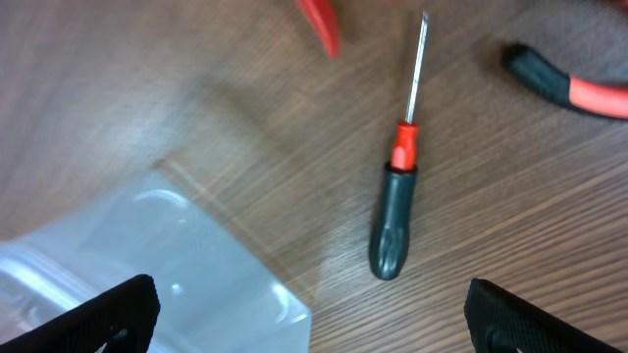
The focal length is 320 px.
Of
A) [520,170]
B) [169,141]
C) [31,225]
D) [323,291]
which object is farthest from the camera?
[31,225]

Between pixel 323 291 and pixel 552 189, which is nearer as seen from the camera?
pixel 552 189

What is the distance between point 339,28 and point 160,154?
134 millimetres

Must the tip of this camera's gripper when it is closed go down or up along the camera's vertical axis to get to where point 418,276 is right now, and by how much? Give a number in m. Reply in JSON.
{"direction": "down", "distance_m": 0.032}

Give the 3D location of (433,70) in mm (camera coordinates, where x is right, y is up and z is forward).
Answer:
(59, 51, 152)

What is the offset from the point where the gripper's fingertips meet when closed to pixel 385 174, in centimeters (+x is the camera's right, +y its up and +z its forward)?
(3.9, 3.6, 7.3)

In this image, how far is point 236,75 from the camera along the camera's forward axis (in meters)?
0.171

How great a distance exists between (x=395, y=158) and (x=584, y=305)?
0.160 metres

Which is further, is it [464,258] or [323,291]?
[323,291]

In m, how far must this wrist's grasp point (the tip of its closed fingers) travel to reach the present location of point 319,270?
0.133

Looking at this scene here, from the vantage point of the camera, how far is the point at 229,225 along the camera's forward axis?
219 millimetres

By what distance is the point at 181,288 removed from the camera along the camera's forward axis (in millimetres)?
260

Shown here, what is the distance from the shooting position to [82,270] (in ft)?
0.896

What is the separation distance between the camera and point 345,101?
16.7 centimetres

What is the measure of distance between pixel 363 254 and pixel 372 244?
26 mm

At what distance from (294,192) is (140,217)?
0.396 ft

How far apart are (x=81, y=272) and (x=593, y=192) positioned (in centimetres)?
37.1

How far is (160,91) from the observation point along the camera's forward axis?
0.183 meters

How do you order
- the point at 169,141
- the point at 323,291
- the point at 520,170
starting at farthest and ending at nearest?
the point at 323,291
the point at 169,141
the point at 520,170

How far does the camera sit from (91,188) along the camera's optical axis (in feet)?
0.746

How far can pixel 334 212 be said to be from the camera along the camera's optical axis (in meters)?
0.199

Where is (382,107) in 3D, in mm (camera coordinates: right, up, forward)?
(37, 35, 165)

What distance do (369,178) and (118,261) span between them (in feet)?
0.711

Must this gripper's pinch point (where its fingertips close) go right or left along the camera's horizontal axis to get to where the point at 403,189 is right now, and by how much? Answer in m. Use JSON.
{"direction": "right", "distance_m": 0.048}

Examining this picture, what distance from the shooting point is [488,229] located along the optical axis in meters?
0.186

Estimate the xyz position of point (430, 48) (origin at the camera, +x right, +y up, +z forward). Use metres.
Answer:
(0.056, 0.059, 0.148)
